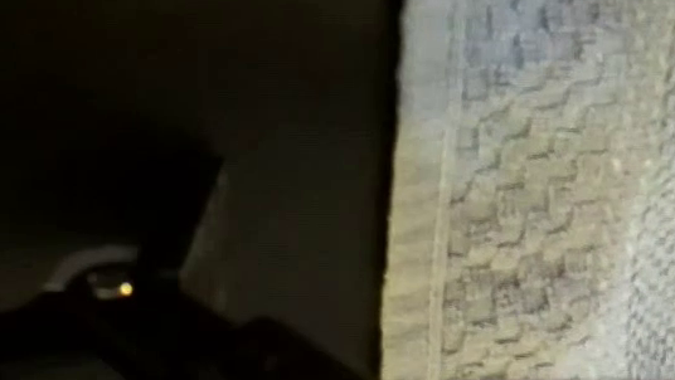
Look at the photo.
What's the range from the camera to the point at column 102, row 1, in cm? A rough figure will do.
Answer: around 14 cm
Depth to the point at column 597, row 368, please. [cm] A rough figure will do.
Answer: around 22 cm
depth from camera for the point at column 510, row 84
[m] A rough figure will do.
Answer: around 0.18 m
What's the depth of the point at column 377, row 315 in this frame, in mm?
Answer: around 184 mm
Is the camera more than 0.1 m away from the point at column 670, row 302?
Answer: yes
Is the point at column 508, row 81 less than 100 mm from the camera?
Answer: no
